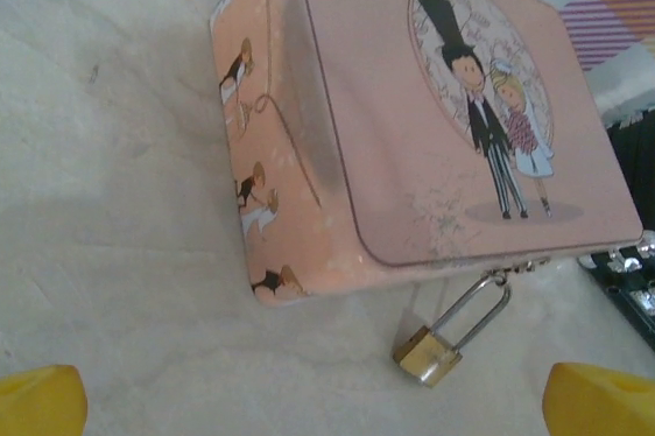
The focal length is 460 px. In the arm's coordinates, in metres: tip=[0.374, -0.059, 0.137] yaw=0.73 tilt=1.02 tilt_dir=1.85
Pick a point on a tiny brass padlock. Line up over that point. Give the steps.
Tiny brass padlock: pixel (427, 353)
Going straight down, the gripper lands at: (145, 406)
Gap right in the picture ≈ 0.140 m
Gap up in the picture ≈ 0.026 m
Picture right, in the arm's axes = (cos(yaw), sin(yaw)) = (cos(0.73), sin(0.73)) = (0.745, 0.667)
Picture up, in the arm's axes = (-sin(yaw), cos(yaw)) = (-0.667, 0.745)
Move = gap right × picture right + gap up × picture up = 0.140 × (0.745, 0.667) + 0.026 × (-0.667, 0.745) = (0.087, 0.113) m
New position = tip + move = (0.374, -0.059) + (0.087, 0.113) = (0.461, 0.054) m
Distance to move = √(0.087² + 0.113²) = 0.143 m
Lined up to begin with (within 0.02 m)? 0.143 ≥ 0.02, so no
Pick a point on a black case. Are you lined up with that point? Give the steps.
Black case: pixel (654, 239)
Going straight down, the gripper lands at: (145, 406)
Gap right in the picture ≈ 0.352 m
Gap up in the picture ≈ 0.119 m
Picture right, in the arm's axes = (cos(yaw), sin(yaw)) = (cos(0.73), sin(0.73)) = (0.745, 0.667)
Picture up, in the arm's axes = (-sin(yaw), cos(yaw)) = (-0.667, 0.745)
Move = gap right × picture right + gap up × picture up = 0.352 × (0.745, 0.667) + 0.119 × (-0.667, 0.745) = (0.183, 0.323) m
New position = tip + move = (0.374, -0.059) + (0.183, 0.323) = (0.557, 0.264) m
Distance to move = √(0.183² + 0.323²) = 0.371 m
Lined up (within 0.02 m)? 0.371 ≥ 0.02, so no
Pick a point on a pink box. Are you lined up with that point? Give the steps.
Pink box: pixel (409, 111)
Going straight down, the gripper lands at: (145, 406)
Gap right in the picture ≈ 0.069 m
Gap up in the picture ≈ 0.113 m
Picture right, in the arm's axes = (cos(yaw), sin(yaw)) = (cos(0.73), sin(0.73)) = (0.745, 0.667)
Picture up, in the arm's axes = (-sin(yaw), cos(yaw)) = (-0.667, 0.745)
Move = gap right × picture right + gap up × picture up = 0.069 × (0.745, 0.667) + 0.113 × (-0.667, 0.745) = (-0.024, 0.130) m
New position = tip + move = (0.374, -0.059) + (-0.024, 0.130) = (0.350, 0.071) m
Distance to move = √((-0.024)² + 0.130²) = 0.132 m
Lined up (within 0.02 m)? 0.132 ≥ 0.02, so no
